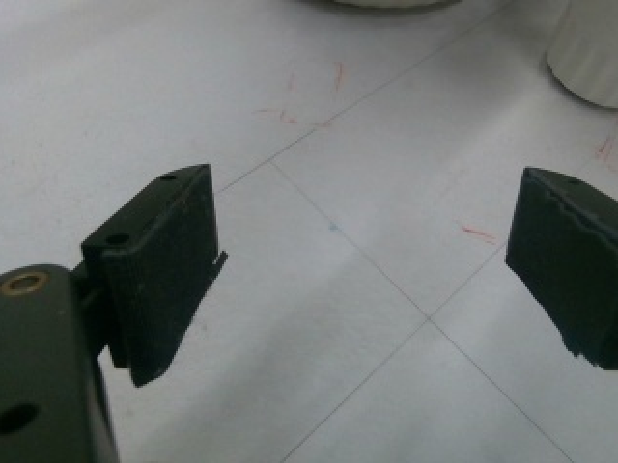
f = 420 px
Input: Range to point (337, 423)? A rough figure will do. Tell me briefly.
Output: Looks like 0.13 m.
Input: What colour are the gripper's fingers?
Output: The gripper's fingers are black.
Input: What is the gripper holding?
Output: Nothing
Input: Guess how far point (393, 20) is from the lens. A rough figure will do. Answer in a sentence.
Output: It's roughly 0.22 m from the lens.
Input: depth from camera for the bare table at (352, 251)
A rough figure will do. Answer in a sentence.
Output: I'd estimate 0.16 m.
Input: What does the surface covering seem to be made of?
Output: It looks like white paper or a similar smooth sheet.
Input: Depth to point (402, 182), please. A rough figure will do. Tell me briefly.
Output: 0.17 m, roughly.
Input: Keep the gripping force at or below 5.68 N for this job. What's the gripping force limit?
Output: 5.68 N
